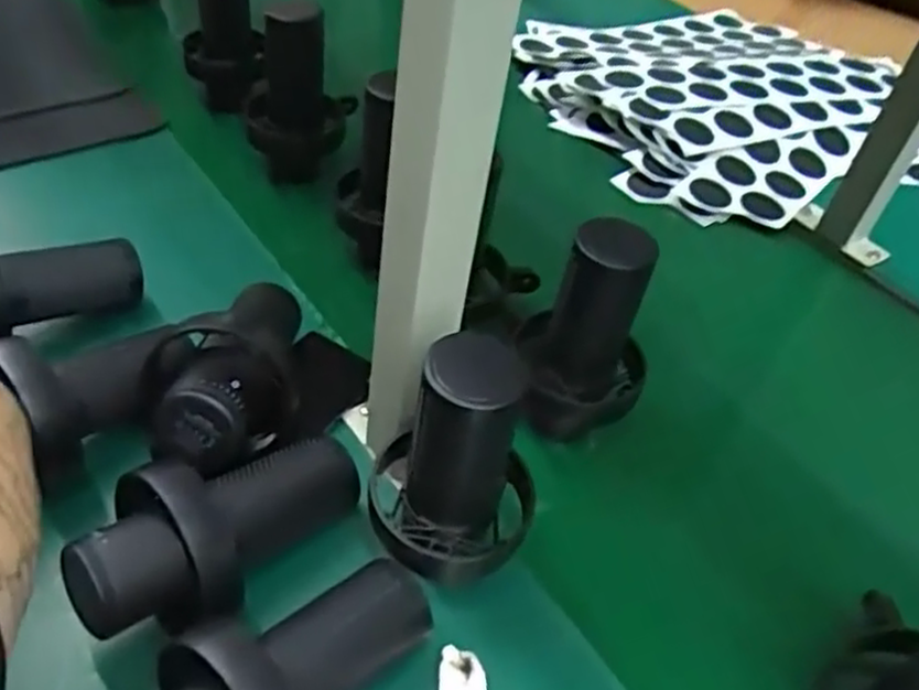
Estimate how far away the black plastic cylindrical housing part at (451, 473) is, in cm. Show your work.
Endpoints: (451, 334), (451, 585)
Physical size ≈ 14.2 cm
Size in pixels = 585 - 334 = 251 px
Focal length ≈ 800 px
Distance from the camera = focal length × physical size / size in pixels = 800 × 14.2 / 251 = 45.3 cm
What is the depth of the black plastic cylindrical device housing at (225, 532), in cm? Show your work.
Endpoints: (60, 552), (352, 509)
Physical size ≈ 17.4 cm
Size in pixels = √((352 - 60)² + (552 - 509)²) = 295 px
Distance from the camera = focal length × physical size / size in pixels = 800 × 17.4 / 295 = 47.2 cm
